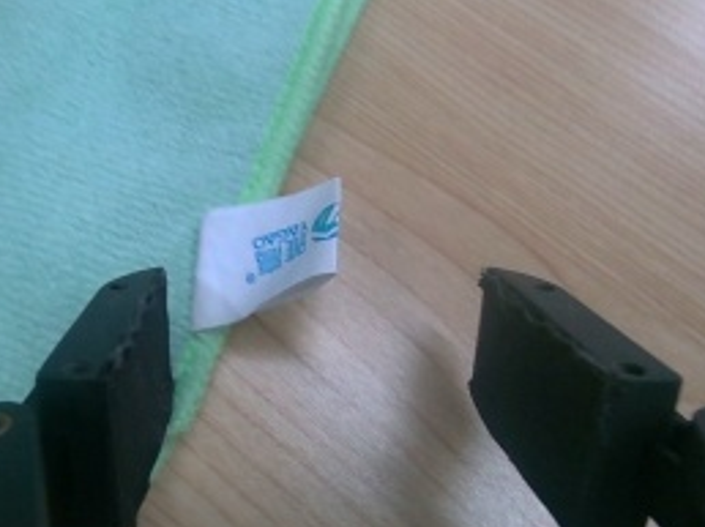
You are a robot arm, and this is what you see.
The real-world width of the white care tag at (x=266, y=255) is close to 0.9 inches.
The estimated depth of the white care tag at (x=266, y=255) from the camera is 4.0 inches.
